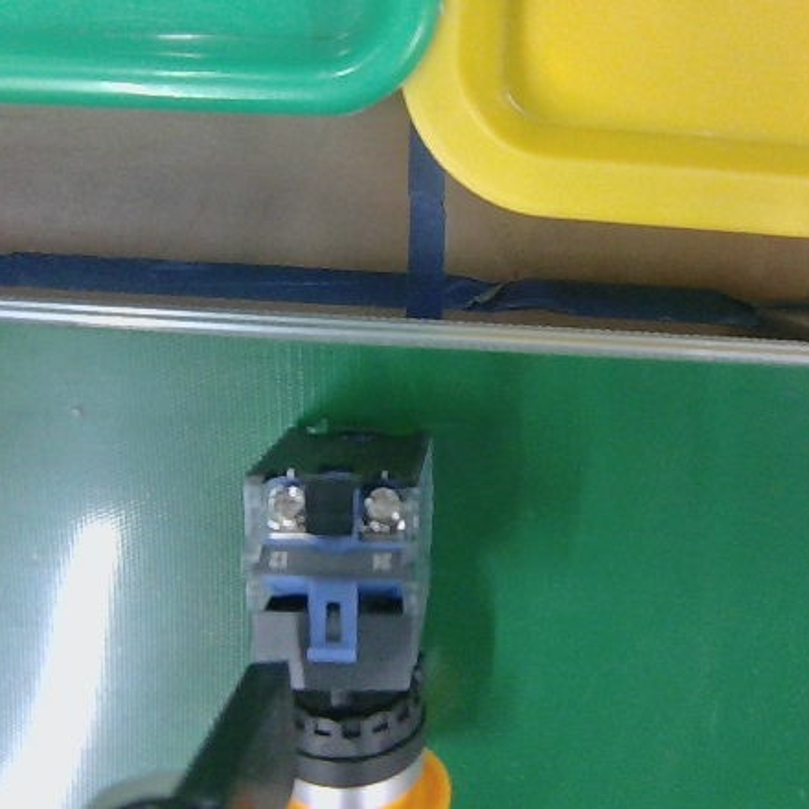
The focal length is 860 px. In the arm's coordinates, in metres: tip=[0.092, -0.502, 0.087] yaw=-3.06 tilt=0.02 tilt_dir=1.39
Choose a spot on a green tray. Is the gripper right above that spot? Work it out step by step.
Green tray: at (273, 19)
Going straight down, the gripper lands at: (539, 625)
Gap right in the picture ≈ -0.063 m
Gap up in the picture ≈ 0.139 m
Picture right, in the arm's axes = (cos(yaw), sin(yaw)) = (cos(-3.06), sin(-3.06)) = (-0.997, -0.082)
Picture up, in the arm's axes = (-sin(yaw), cos(yaw)) = (0.082, -0.997)
Move = gap right · picture right + gap up · picture up = -0.063 · (-0.997, -0.082) + 0.139 · (0.082, -0.997) = (0.074, -0.133) m
New position = tip + move = (0.092, -0.502) + (0.074, -0.133) = (0.166, -0.635) m
Length of the move = √(0.074² + (-0.133)²) = 0.152 m
Lined up (within 0.02 m)? 0.152 ≥ 0.02, so no
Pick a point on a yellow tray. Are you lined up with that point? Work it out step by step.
Yellow tray: at (787, 81)
Going straight down, the gripper lands at: (539, 625)
Gap right in the picture ≈ 0.069 m
Gap up in the picture ≈ 0.122 m
Picture right, in the arm's axes = (cos(yaw), sin(yaw)) = (cos(-3.06), sin(-3.06)) = (-0.997, -0.082)
Picture up, in the arm's axes = (-sin(yaw), cos(yaw)) = (0.082, -0.997)
Move = gap right · picture right + gap up · picture up = 0.069 · (-0.997, -0.082) + 0.122 · (0.082, -0.997) = (-0.059, -0.127) m
New position = tip + move = (0.092, -0.502) + (-0.059, -0.127) = (0.033, -0.629) m
Length of the move = √((-0.059)² + (-0.127)²) = 0.140 m
Lined up (within 0.02 m)? 0.140 ≥ 0.02, so no
